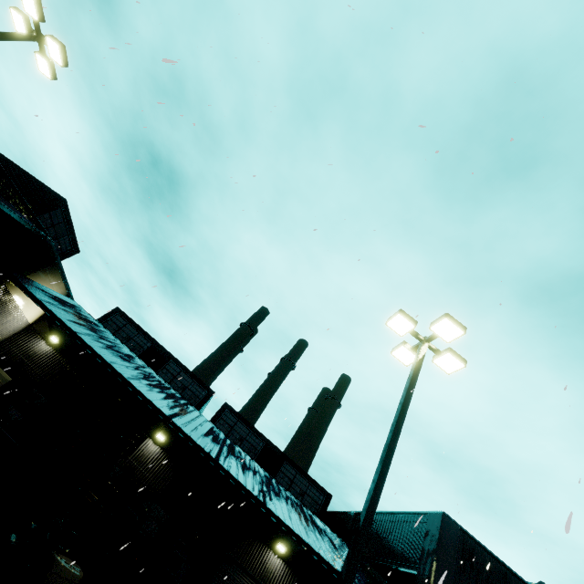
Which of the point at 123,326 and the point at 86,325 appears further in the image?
the point at 123,326

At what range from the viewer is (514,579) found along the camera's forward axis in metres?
13.7

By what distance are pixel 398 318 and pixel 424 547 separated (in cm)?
1246

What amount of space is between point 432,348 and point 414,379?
1.51m

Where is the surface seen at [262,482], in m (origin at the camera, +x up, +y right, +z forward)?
(-10.36, -1.61, 15.90)

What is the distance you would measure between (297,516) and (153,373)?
39.5ft

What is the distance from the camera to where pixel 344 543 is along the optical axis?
1809cm

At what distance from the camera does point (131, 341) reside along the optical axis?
23.4 metres

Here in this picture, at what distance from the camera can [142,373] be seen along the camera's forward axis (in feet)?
55.5

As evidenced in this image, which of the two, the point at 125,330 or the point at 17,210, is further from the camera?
the point at 125,330

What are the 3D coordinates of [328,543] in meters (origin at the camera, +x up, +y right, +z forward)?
(-13.04, 1.87, 15.14)

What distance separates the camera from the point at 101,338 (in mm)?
16703

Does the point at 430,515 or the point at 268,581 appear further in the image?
the point at 268,581

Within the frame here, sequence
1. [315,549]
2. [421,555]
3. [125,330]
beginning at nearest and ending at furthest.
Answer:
[315,549] < [421,555] < [125,330]

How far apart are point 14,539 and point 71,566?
178 centimetres

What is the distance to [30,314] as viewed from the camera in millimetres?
18078

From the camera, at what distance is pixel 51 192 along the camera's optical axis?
18.3 meters

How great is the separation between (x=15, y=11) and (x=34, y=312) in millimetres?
15132

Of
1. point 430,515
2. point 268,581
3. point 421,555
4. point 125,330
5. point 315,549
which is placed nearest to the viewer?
point 315,549

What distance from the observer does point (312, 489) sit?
875 inches

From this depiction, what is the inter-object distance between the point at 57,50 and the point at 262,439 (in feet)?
79.5

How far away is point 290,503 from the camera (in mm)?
16609

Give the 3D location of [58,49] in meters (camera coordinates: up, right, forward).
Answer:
(8.28, -7.97, 9.98)
